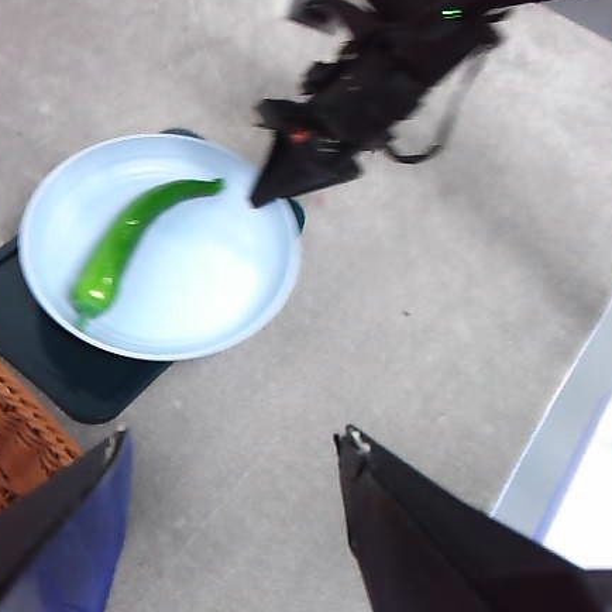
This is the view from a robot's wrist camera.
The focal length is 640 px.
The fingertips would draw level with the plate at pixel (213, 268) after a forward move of 38.2 centimeters.
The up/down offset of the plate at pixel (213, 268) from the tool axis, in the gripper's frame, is 7.0 centimeters down.
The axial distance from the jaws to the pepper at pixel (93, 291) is 32.0 centimeters.
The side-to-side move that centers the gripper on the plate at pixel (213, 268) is 1.9 centimeters to the left.
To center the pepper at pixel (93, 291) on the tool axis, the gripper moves 10.3 centimeters to the left and 6.9 centimeters down.
